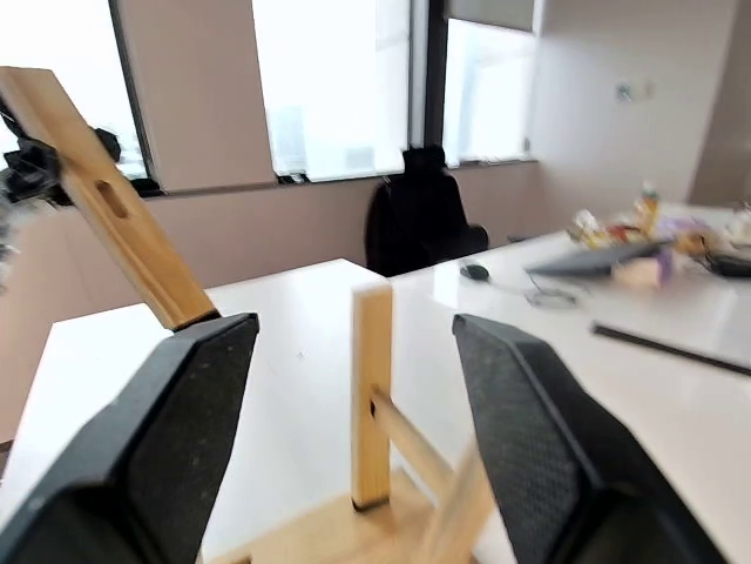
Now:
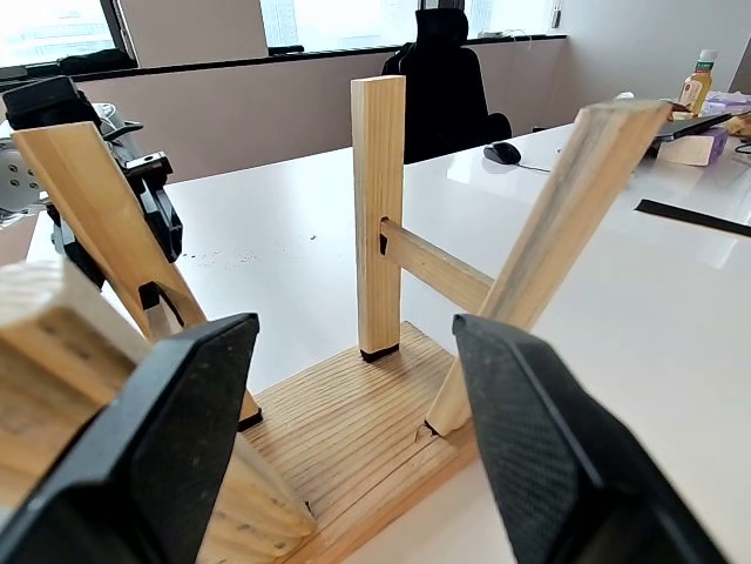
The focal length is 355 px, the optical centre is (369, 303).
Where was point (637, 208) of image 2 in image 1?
[596, 331]
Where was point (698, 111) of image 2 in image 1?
[648, 231]
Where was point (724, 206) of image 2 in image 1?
[679, 329]
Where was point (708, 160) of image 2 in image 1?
[658, 282]
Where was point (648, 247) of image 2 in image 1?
[603, 374]
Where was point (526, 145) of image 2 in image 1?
[499, 263]
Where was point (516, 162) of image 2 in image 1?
[490, 281]
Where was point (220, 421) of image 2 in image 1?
on the gripper
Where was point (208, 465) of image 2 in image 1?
on the gripper
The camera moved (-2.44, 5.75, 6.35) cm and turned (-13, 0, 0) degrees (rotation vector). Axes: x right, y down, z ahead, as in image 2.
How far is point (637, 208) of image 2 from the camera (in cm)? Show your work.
Match in image 1: (596, 331)
Lens distortion: small
With the camera's turn undone = (596, 331) rotated by (13, 0, 0) degrees = (598, 250)
Shift in y = 250 - 208 = 42 px
Pixels from centre = 250 - 303 = -53 px
Depth = (focal length * move down - pixels from centre * move ahead) / shift = (355 * 5.75 - (-53) * 6.35) / 42 = (2041.25 - (-336.55)) / 42 = 2377.8 / 42 = 56.6 cm
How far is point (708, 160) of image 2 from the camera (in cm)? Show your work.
Match in image 1: (658, 282)
Lens distortion: small
With the camera's turn undone = (658, 282) rotated by (13, 0, 0) degrees = (670, 199)
Shift in y = 199 - 160 = 39 px
Pixels from centre = 199 - 303 = -104 px
Depth = (focal length * move down - pixels from centre * move ahead) / shift = (355 * 5.75 - (-104) * 6.35) / 39 = (2041.25 - (-660.4)) / 39 = 2701.65 / 39 = 69.3 cm
